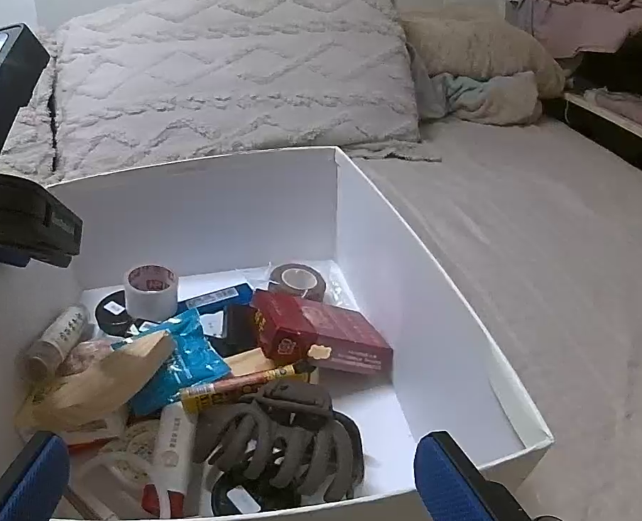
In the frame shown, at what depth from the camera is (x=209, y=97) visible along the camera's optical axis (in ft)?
2.254

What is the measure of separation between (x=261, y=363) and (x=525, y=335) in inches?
9.69

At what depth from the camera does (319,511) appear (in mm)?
112

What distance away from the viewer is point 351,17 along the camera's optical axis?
29.31 inches

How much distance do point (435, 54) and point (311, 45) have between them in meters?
0.348

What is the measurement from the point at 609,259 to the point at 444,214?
0.788ft

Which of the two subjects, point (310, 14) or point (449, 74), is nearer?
point (310, 14)

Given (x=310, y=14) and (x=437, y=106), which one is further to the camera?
(x=437, y=106)

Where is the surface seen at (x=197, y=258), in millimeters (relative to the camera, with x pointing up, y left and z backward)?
(3, 115, -401)

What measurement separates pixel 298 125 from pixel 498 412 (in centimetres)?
62.8

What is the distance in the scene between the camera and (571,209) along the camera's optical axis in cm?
61.0

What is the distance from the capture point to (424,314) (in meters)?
0.241

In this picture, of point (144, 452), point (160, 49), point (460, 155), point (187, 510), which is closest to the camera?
point (187, 510)

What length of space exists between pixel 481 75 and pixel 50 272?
3.275 ft

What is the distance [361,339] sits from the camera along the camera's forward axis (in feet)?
0.933

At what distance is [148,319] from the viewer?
0.322m

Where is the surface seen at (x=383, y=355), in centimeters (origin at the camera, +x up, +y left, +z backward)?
(-6.3, -4.3, -29.0)

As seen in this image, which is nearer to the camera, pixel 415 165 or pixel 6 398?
pixel 6 398

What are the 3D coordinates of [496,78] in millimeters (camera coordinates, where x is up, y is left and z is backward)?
(448, -440, -952)

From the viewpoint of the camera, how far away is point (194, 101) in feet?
2.236

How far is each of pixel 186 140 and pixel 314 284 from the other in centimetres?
43.8

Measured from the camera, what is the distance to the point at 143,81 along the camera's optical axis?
0.671 meters

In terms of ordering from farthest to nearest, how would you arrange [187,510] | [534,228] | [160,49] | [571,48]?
[571,48] > [160,49] > [534,228] > [187,510]
